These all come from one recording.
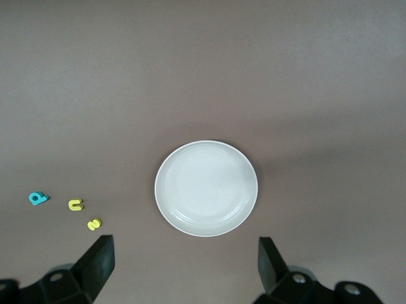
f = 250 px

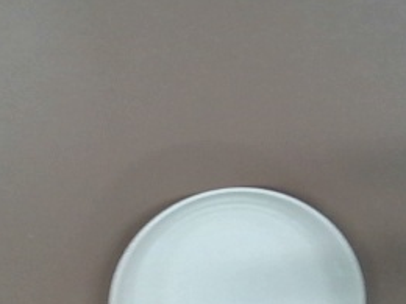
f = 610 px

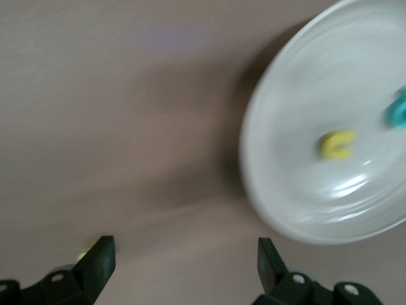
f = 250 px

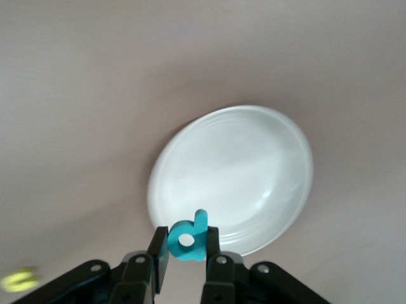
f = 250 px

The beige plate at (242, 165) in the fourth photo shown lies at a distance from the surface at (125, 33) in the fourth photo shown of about 19.1 cm.
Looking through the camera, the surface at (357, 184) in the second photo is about 47.4 cm away.
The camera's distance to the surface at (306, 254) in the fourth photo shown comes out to 38.9 cm.
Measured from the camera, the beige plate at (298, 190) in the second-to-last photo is 21.7 cm away.
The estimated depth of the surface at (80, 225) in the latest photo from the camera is 27.9 cm.
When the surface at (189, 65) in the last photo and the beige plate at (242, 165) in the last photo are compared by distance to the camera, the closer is the surface at (189, 65) in the last photo.
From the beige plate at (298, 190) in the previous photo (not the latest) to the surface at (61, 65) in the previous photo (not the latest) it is 20.9 cm.
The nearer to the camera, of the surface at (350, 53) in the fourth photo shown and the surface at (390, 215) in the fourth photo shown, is the surface at (350, 53) in the fourth photo shown.
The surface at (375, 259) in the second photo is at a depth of 48.2 cm.
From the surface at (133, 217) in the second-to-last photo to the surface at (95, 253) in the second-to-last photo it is 8.7 cm.
